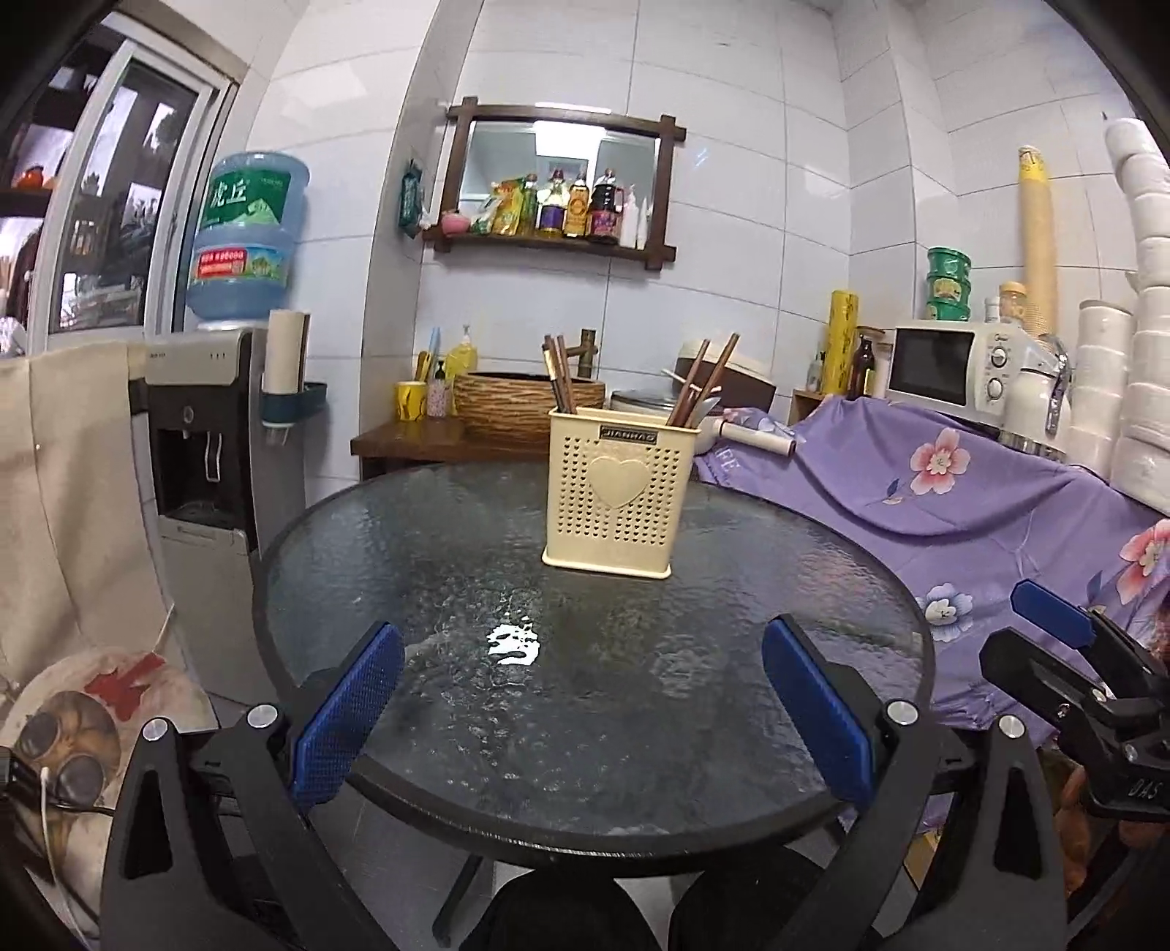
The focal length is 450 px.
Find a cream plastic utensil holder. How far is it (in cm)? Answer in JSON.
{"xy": [619, 470], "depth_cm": 42.0}
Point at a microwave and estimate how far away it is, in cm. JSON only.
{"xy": [960, 368], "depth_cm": 76.5}
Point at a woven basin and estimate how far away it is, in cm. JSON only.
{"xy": [505, 407], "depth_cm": 96.8}
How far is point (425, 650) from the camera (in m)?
0.30
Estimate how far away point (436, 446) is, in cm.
94.1
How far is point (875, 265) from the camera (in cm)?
115.5
